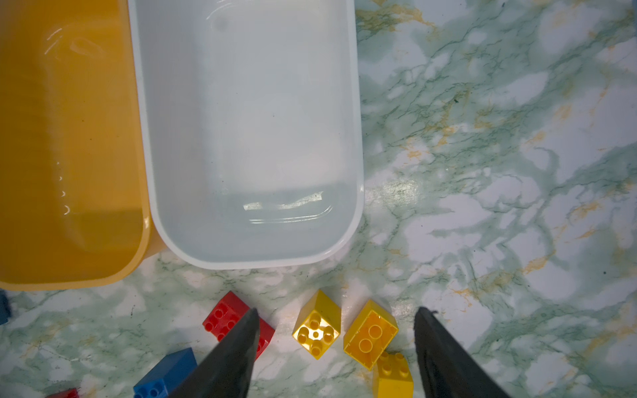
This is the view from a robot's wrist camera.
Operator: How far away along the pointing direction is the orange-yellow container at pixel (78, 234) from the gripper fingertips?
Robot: The orange-yellow container: 0.13 m.
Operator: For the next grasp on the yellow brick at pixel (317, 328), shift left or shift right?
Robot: Easy: left.
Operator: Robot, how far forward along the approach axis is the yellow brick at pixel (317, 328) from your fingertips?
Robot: Close to 0.06 m.
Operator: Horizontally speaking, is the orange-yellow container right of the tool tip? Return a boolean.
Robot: false
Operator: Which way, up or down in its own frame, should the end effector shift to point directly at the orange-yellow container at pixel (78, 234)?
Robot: Move down.
